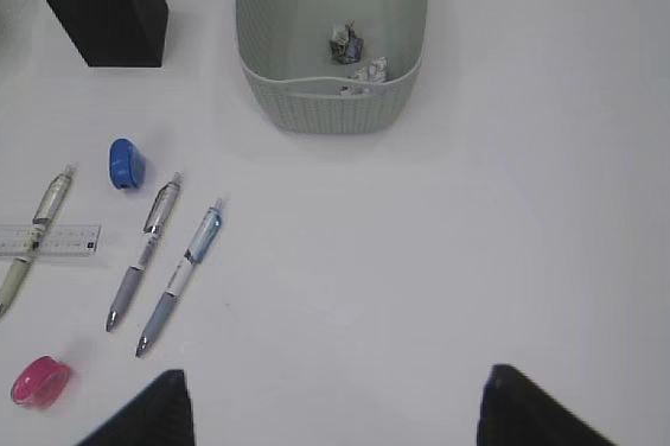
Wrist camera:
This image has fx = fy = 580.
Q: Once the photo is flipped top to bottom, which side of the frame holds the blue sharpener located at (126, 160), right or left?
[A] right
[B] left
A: B
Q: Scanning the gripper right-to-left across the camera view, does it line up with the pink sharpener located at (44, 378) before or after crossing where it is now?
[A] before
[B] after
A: B
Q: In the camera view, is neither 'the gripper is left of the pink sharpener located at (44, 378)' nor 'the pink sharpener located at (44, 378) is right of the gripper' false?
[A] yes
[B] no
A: B
